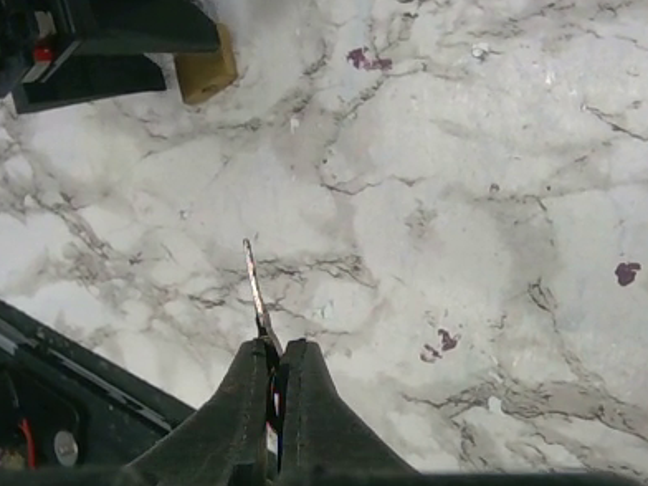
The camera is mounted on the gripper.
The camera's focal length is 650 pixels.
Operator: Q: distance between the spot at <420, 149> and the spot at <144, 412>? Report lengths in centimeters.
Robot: About 25.9 centimeters apart.
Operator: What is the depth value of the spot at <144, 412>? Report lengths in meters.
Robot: About 0.421 meters from the camera.
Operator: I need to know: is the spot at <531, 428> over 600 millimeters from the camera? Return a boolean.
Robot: false
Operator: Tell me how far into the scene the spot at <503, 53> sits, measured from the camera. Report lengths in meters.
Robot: Close to 0.263 meters.
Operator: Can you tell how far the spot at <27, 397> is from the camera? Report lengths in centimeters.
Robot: About 49.4 centimeters.
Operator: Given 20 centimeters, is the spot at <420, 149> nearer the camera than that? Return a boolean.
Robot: false
